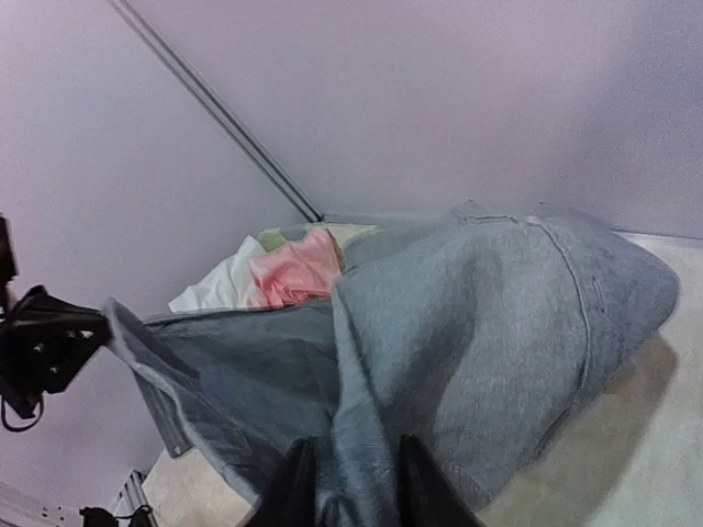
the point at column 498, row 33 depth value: 29.1 centimetres.
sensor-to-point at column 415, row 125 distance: 46.3 centimetres.
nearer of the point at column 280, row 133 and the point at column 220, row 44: The point at column 220, row 44.
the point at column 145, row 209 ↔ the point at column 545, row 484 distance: 74.2 centimetres.
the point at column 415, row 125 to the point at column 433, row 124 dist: 2.7 centimetres.
